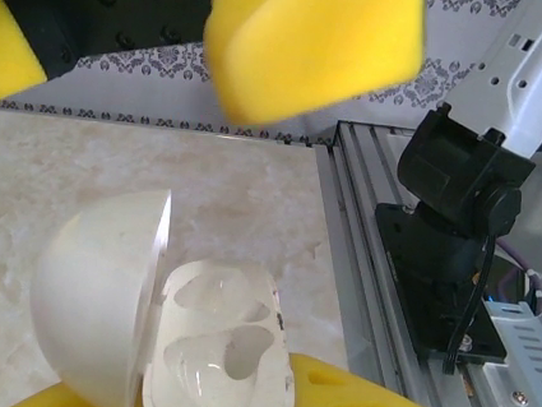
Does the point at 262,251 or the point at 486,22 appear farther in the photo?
the point at 486,22

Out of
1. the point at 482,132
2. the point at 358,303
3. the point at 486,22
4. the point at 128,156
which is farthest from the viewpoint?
the point at 486,22

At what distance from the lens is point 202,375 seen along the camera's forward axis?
0.068m

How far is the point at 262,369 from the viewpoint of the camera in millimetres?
69

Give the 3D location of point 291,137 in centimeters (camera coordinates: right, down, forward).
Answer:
(2.9, -9.7, 74.6)

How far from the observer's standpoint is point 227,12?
0.063m

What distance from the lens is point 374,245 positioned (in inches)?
19.97

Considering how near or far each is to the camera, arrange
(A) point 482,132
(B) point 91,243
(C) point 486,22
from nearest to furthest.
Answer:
(B) point 91,243
(A) point 482,132
(C) point 486,22

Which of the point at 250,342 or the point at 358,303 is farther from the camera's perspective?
the point at 358,303

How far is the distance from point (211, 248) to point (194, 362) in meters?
0.398

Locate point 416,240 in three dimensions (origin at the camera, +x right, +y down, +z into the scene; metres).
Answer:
(0.124, 0.032, 0.449)

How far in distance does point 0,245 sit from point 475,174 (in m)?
0.393

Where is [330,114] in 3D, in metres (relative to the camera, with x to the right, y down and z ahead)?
(0.084, -0.127, 0.730)

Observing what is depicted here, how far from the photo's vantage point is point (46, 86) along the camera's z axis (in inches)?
27.61

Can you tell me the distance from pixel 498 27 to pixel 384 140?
197 mm

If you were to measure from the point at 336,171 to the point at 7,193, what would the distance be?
15.19 inches

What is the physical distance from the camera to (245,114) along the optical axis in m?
0.068

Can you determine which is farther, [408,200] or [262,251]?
[408,200]

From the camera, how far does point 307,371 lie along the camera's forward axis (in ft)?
0.265

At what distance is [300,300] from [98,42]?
12.37 inches

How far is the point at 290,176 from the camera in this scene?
23.25 inches

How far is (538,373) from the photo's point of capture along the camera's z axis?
403mm

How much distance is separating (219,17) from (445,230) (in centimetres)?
39.4
